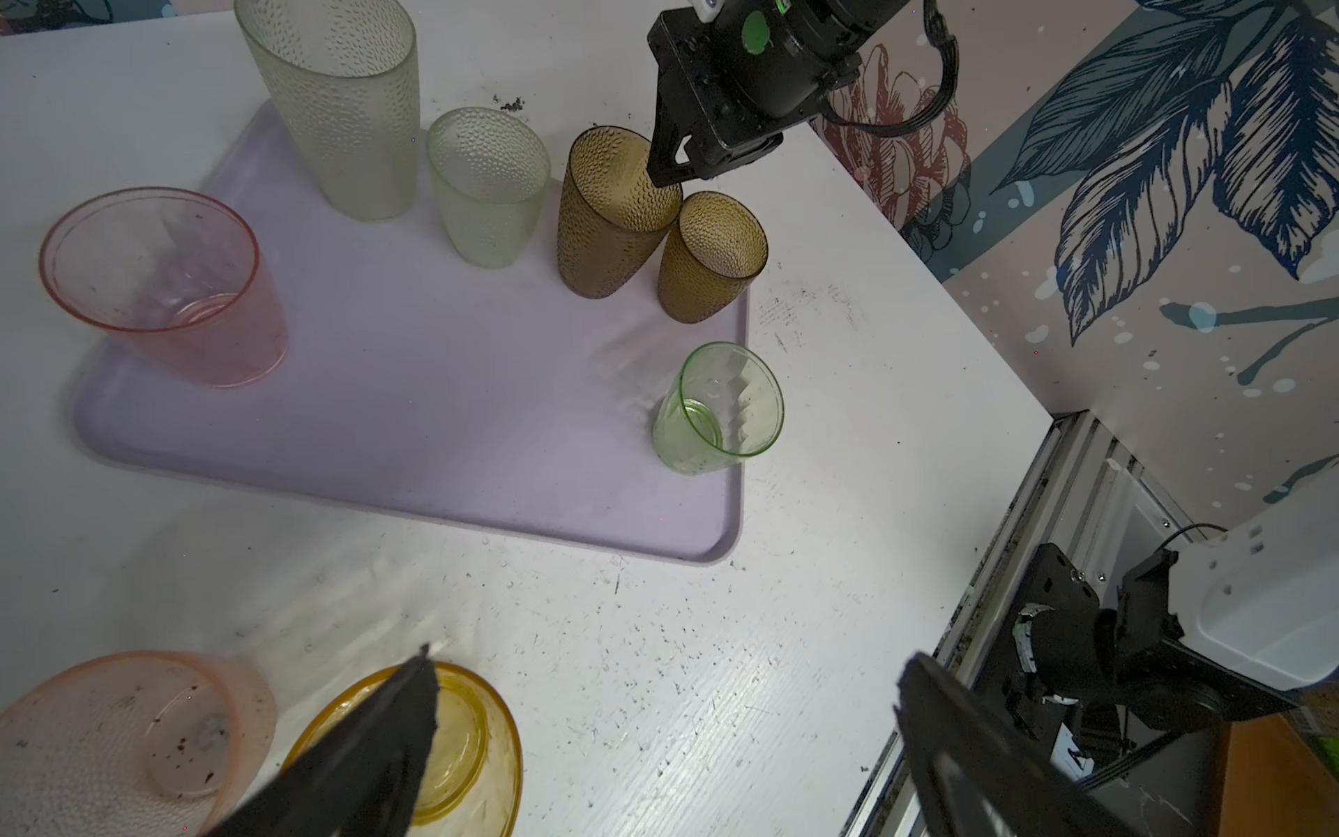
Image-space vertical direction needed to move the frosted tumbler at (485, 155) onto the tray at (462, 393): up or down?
down
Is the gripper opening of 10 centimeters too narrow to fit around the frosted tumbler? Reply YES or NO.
NO
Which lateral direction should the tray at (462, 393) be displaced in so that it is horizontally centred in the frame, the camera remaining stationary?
right
